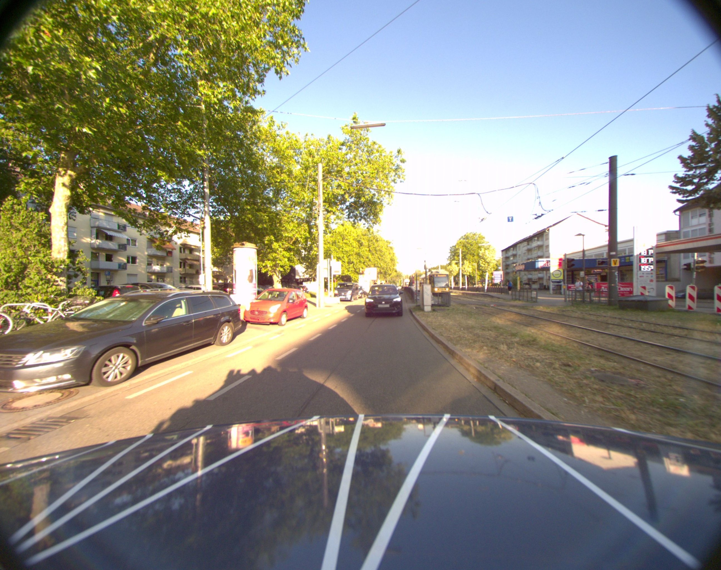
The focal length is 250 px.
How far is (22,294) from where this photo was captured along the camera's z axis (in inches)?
380

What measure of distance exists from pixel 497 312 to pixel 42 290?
61.3 ft

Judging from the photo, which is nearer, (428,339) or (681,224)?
(428,339)

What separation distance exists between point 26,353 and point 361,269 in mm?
49102

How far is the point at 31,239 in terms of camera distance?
8.49 metres

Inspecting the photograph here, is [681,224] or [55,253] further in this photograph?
[681,224]

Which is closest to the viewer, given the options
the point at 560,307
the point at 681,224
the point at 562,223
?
the point at 560,307

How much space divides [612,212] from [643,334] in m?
10.1

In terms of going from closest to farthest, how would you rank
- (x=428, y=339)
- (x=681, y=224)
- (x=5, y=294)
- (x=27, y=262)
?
1. (x=428, y=339)
2. (x=27, y=262)
3. (x=5, y=294)
4. (x=681, y=224)

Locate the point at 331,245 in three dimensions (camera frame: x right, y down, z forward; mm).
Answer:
(-6012, -8415, 50905)

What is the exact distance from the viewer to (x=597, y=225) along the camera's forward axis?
59.4m

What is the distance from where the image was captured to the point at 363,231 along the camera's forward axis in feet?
187

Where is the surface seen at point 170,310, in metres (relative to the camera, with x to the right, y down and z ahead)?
(-4.14, 0.49, 5.49)

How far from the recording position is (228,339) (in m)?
6.95

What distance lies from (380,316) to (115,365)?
10475mm

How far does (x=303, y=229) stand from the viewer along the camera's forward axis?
22081mm

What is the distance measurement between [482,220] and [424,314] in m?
7.56

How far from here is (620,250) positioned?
4333 cm

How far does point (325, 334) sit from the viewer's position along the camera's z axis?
8.96m

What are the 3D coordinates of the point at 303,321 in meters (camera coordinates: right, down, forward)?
(-2.87, 1.62, 12.33)

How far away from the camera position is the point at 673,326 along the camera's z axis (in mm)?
8788

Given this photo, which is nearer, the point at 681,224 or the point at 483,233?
the point at 681,224

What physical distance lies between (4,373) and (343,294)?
2122 centimetres
